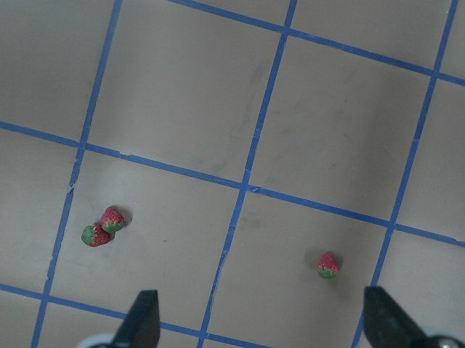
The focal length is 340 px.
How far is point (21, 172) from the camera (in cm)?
48.9
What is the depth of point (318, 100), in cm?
50.2
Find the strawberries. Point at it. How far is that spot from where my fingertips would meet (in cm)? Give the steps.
Where the fingertips would meet: at (259, 296), depth: about 16.0 cm
Strawberries: at (328, 264), depth: about 49.6 cm
Forward = object depth - fingertip depth = 49.6 - 16.0 = 33.6 cm
Right of the fingertips: about 12.8 cm
Down from the fingertips: about 7.4 cm
Straight-line distance = sqrt(forward^2 + right^2 + down^2) = sqrt(33.6^2 + 12.8^2 + 7.4^2) = 36.7 cm
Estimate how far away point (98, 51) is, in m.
0.483
